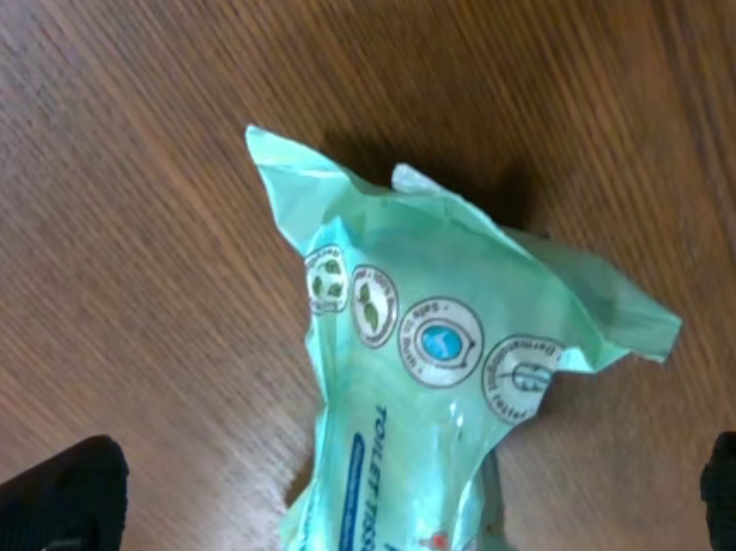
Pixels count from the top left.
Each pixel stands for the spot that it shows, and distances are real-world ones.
Input: distance from the point at (526,444) to the point at (424,439)?
Output: approx. 0.077 metres
Input: Which has the larger depth value, the point at (214,75) or the point at (526,444)?
Output: the point at (526,444)
Input: Is the point at (410,96) at less than 0.3 metres from the camera?
Output: yes
Input: Could you estimate how far the point at (682,81) is from the camera?
Output: approx. 0.114 metres
Input: The point at (214,75) is how far from the point at (554,207)?
Output: approx. 0.081 metres
Input: Out of the point at (554,207) and the point at (424,439), which one is the farther away?
Output: the point at (554,207)
Input: Would the point at (706,110) be more than 0.2 metres from the camera in this shot?
Output: no
Input: Please give distance of the point at (706,110) from the point at (410,96).
Output: approx. 0.066 metres
